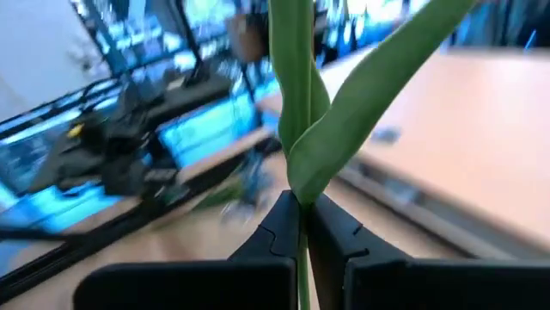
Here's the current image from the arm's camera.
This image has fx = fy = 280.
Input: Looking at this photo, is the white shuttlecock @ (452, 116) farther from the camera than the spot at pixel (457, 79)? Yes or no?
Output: no white shuttlecock in this image
